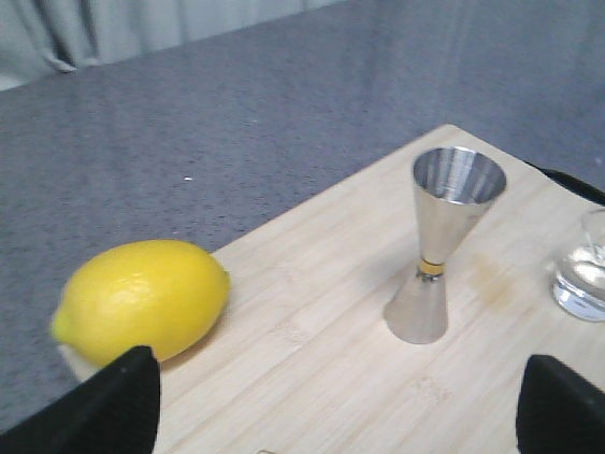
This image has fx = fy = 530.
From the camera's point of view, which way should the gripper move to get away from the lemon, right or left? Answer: Right
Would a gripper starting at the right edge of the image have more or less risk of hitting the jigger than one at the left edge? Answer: More
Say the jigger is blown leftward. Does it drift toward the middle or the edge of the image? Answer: The middle
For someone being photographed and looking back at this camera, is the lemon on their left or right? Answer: Right
